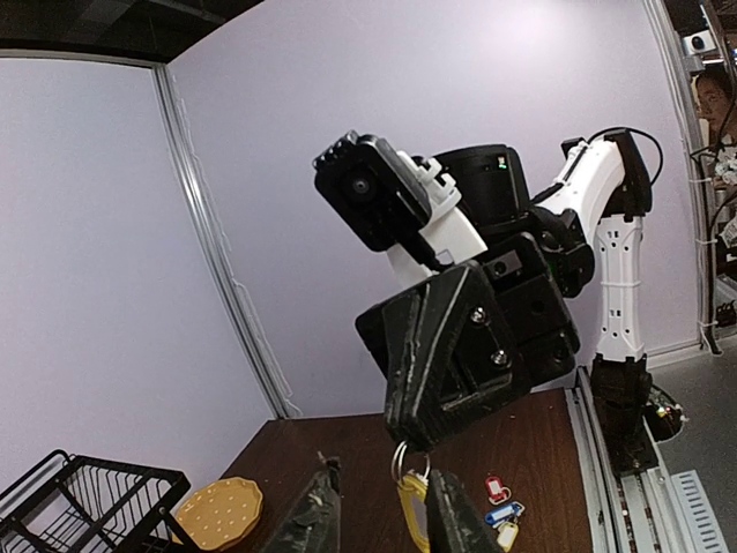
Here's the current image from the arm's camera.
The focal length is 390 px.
camera depth of the spot at pixel (711, 271) = 0.54 m
depth reading for the spot at pixel (542, 273) = 0.17 m
the spot at pixel (317, 251) depth from viewpoint = 0.81 m
the spot at pixel (460, 72) distance from viewpoint = 0.61 m
the spot at pixel (645, 398) z distance from camera = 0.43 m
depth to the spot at pixel (580, 388) = 0.64 m
distance from camera to the spot at pixel (336, 234) = 0.78 m
